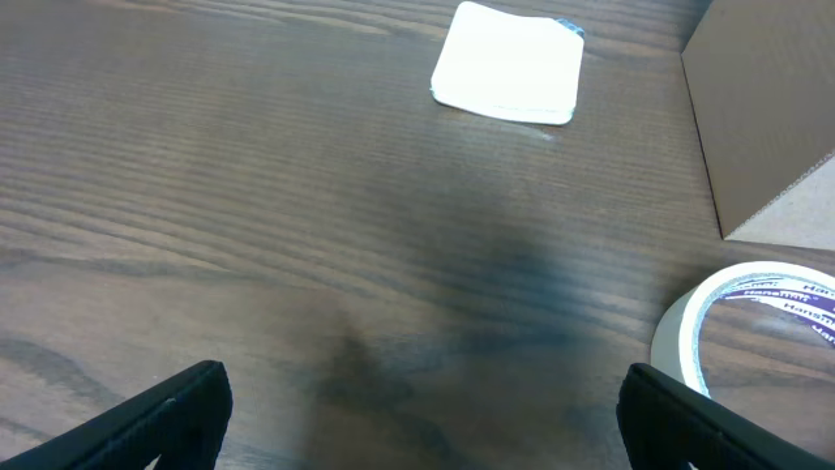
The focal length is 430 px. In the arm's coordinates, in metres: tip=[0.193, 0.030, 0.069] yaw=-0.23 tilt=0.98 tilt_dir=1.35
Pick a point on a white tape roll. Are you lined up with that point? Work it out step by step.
White tape roll: pixel (787, 286)
Spot straight below the gripper: (420, 424)
Error right in the image ≈ 0.149 m
Error up in the image ≈ 0.049 m
Image right, in the arm's axes = (cos(yaw), sin(yaw)) = (cos(-0.23), sin(-0.23)) = (0.974, -0.228)
Image up, in the arm's axes = (-sin(yaw), cos(yaw)) = (0.228, 0.974)
Move = error right × image right + error up × image up = 0.149 × (0.974, -0.228) + 0.049 × (0.228, 0.974) = (0.156, 0.014) m
Goal = tip + move = (0.193, 0.030) + (0.156, 0.014) = (0.349, 0.044) m
Distance to move = √(0.156² + 0.014²) = 0.157 m
Lined up (within 0.02 m)? 0.157 ≥ 0.02, so no
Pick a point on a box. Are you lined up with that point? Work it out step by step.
Box: pixel (758, 58)
Spot straight below the gripper: (420, 424)
Error right in the image ≈ 0.149 m
Error up in the image ≈ 0.144 m
Image right, in the arm's axes = (cos(yaw), sin(yaw)) = (cos(-0.23), sin(-0.23)) = (0.974, -0.228)
Image up, in the arm's axes = (-sin(yaw), cos(yaw)) = (0.228, 0.974)
Move = error right × image right + error up × image up = 0.149 × (0.974, -0.228) + 0.144 × (0.228, 0.974) = (0.178, 0.106) m
Goal = tip + move = (0.193, 0.030) + (0.178, 0.106) = (0.371, 0.136) m
Distance to move = √(0.178² + 0.106²) = 0.207 m
Lined up (within 0.02 m)? 0.207 ≥ 0.02, so no
